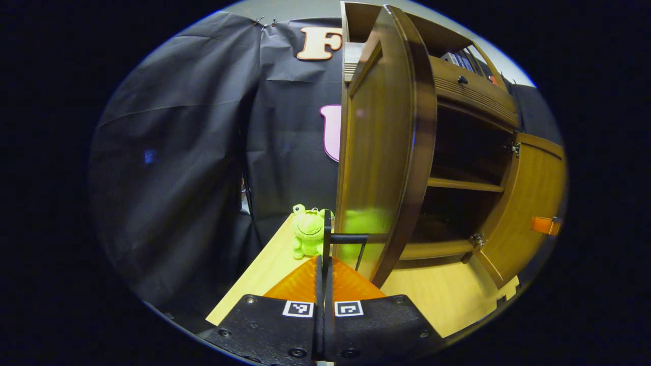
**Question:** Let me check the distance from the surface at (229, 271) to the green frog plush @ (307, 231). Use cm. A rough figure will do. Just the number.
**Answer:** 48

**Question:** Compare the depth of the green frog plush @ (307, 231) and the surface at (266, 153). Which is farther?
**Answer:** surface at (266, 153)

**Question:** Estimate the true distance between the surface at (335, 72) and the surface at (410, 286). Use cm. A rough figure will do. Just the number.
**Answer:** 100

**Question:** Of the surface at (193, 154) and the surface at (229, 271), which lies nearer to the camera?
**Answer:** surface at (193, 154)

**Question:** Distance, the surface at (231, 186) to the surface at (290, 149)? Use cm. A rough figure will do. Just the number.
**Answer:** 32

